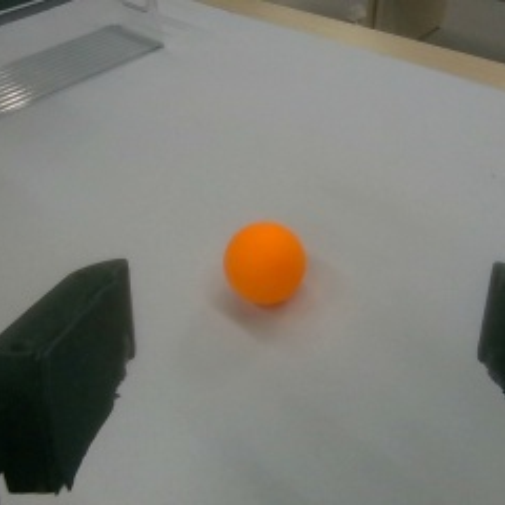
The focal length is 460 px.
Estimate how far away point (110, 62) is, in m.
0.434
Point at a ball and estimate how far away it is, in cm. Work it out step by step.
Position in the image: (268, 261)
Edges: (245, 302), (284, 225)
Size in pixels = sqrt((284 - 245)**2 + (302 - 225)**2) = 86 px
Actual size ~ 4.2 cm
Depth = focal length * actual size / size in pixels = 460 * 4.2 / 86 = 22.5 cm
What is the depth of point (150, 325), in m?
0.230
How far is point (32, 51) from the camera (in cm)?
37.8
